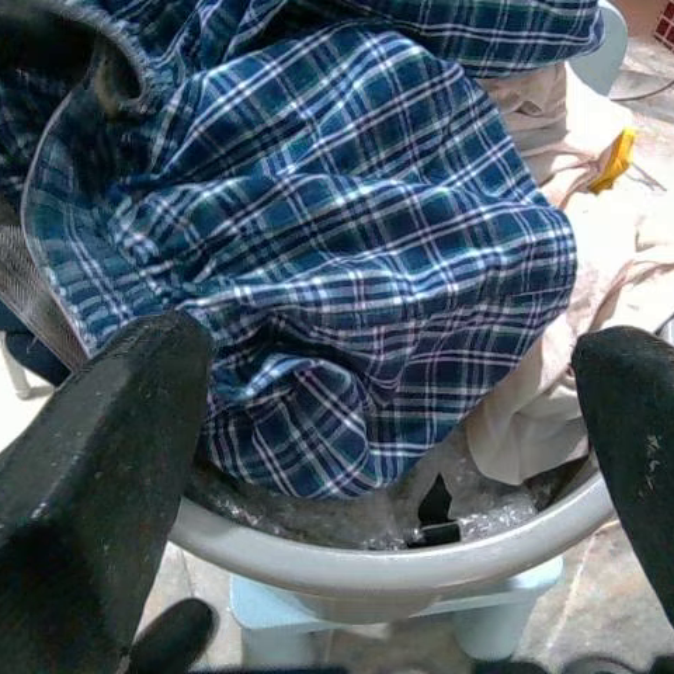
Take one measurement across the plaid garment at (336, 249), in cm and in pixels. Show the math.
Actual size ~ 19.6 cm
Edges: (31, 249), (573, 249)
Apparent size = 573 - 31 = 542 px
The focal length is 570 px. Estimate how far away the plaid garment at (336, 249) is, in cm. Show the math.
Distance = focal length * actual size / apparent size = 570 * 19.6 / 542 = 20.6 cm
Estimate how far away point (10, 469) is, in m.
0.06
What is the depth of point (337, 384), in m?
0.21
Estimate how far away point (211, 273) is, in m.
0.20
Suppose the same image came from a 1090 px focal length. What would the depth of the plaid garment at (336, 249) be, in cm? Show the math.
Distance = focal length * actual size / apparent size = 1090 * 19.6 / 542 = 39.4 cm
